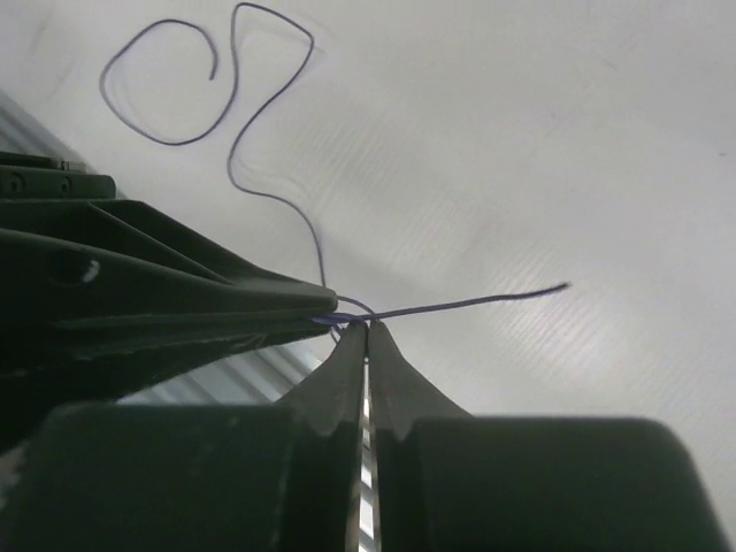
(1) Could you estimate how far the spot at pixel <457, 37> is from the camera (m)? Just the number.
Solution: 0.292
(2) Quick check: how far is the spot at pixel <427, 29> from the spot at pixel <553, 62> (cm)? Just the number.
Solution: 8.5
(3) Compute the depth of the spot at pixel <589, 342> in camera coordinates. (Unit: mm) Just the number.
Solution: 284
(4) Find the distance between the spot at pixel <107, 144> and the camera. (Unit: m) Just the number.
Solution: 0.357
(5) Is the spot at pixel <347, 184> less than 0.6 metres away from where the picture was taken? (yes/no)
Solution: yes
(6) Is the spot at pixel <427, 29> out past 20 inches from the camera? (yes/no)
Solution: no
